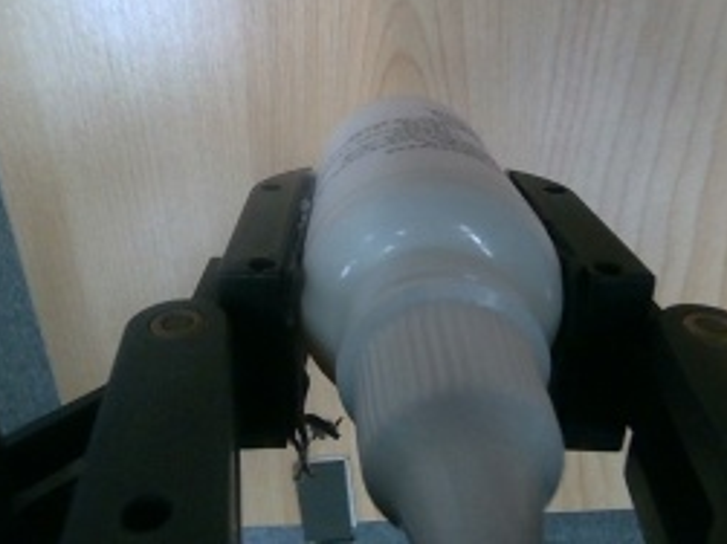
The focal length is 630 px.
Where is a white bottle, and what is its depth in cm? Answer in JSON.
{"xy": [433, 299], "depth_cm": 6.7}
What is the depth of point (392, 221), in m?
0.073
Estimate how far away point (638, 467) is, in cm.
7.3
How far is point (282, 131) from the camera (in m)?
0.192
